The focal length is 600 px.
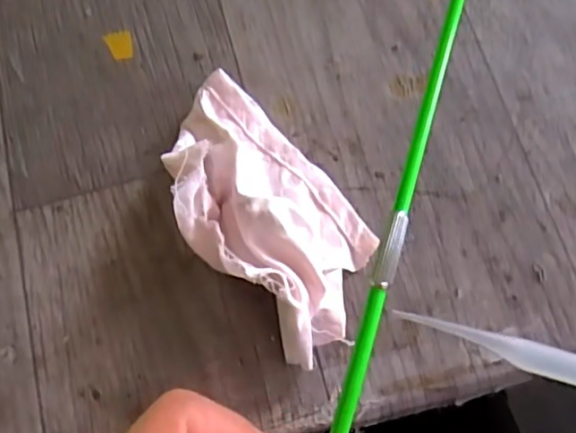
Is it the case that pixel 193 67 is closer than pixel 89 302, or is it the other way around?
pixel 89 302

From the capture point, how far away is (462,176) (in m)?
0.295

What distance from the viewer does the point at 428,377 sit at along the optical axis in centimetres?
26.7

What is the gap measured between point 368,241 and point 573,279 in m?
0.095

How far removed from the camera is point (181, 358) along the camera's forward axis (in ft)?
0.889

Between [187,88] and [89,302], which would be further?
[187,88]

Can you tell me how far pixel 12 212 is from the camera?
0.298 m

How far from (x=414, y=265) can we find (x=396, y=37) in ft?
0.403

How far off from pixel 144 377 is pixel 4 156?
0.443ft

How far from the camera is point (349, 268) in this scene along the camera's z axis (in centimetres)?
27.8

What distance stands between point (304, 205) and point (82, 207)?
0.358 feet

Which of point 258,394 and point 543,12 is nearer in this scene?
point 258,394

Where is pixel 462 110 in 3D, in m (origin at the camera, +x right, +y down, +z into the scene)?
(0.088, -0.053, 0.304)

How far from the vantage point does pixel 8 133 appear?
1.019 feet

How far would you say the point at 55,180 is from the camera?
0.988ft

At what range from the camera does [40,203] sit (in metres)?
0.298

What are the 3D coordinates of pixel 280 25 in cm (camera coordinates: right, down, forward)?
(-0.4, -10.2, 32.4)

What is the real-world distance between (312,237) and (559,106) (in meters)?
0.144

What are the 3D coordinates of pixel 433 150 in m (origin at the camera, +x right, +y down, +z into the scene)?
(0.072, -0.033, 0.299)

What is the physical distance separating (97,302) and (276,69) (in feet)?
0.483

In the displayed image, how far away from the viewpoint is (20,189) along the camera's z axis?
0.301 metres
